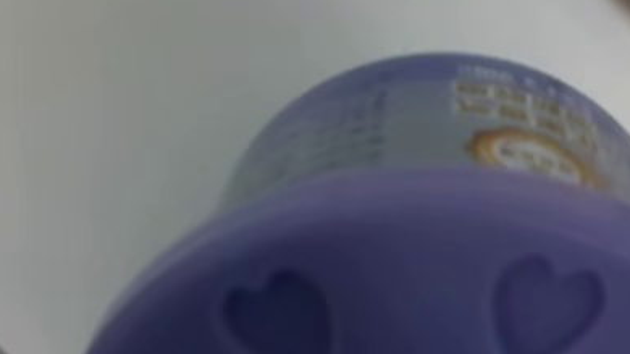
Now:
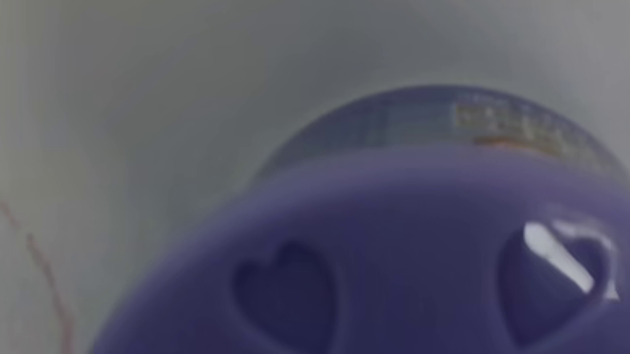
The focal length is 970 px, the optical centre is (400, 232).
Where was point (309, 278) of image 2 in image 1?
moved
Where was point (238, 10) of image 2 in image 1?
out of view
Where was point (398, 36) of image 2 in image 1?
out of view
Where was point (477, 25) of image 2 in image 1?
out of view
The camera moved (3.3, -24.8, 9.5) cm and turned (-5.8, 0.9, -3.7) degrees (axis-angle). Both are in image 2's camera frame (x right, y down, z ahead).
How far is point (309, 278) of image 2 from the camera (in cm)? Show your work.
In image 1: it moved, so can't triangulate
Depth by eye ~ 8.0 cm
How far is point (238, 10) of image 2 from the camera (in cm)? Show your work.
In image 1: out of view, so can't triangulate
Depth by eye ~ 12.8 cm
